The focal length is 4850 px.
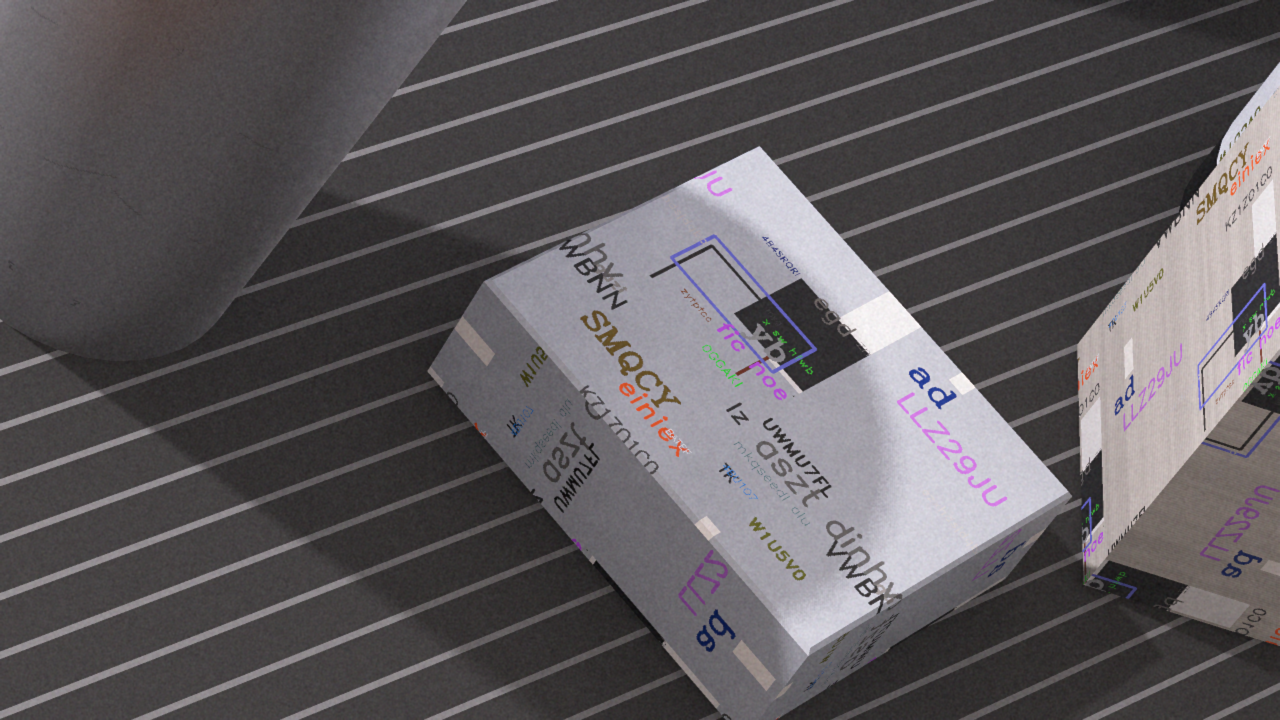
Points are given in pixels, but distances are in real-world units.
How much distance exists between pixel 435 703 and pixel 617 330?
0.237ft

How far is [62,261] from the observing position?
76.8 cm

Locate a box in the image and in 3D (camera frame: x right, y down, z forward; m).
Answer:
(747, 436), at (0.018, 0.013, 0.799)

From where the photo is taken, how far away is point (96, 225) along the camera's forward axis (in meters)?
0.758

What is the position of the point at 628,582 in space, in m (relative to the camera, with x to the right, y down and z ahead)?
(-0.002, 0.037, 0.799)

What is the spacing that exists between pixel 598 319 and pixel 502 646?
0.057m

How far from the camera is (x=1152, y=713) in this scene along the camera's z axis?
2.746 ft

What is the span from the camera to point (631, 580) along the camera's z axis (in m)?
0.799

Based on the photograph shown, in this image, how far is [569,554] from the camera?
2.638 ft

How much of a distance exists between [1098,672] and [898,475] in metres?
0.058

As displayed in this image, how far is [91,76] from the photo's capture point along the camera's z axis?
0.735 meters

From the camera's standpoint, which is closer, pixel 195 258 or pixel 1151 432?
pixel 195 258

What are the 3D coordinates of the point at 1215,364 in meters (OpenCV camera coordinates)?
(0.098, 0.001, 0.822)

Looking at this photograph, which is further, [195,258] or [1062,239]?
[1062,239]

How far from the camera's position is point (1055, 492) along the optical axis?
2.694 ft

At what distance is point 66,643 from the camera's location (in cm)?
75.0

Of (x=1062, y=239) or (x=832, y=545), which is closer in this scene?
(x=832, y=545)

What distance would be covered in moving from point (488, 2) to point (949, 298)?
9.9 centimetres
